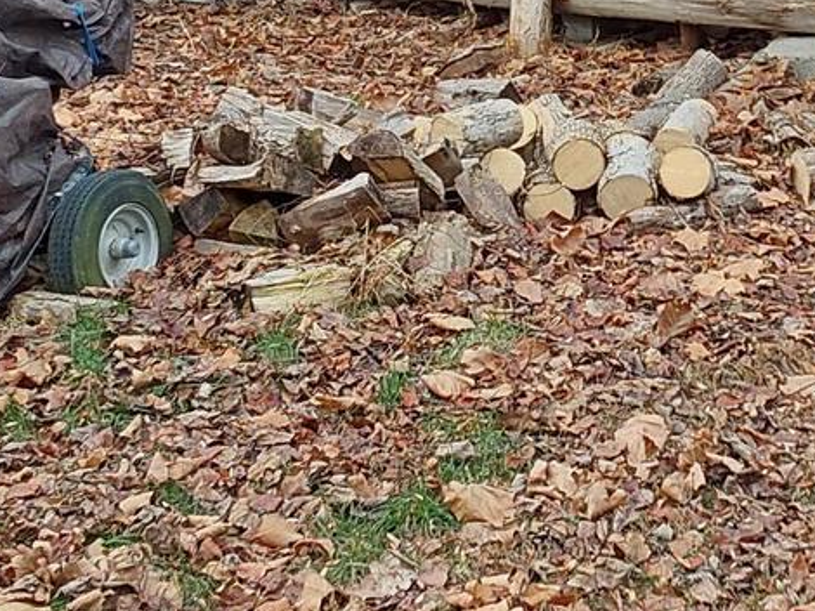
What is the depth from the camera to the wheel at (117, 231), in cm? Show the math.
Edges: (45, 231), (174, 231)
Real size across the view ≈ 32.3 cm
Apparent size = 174 - 45 = 129 px
Focal length ≈ 2160 px
Depth = focal length · real size / apparent size = 2160 · 32.3 / 129 = 540.8 cm
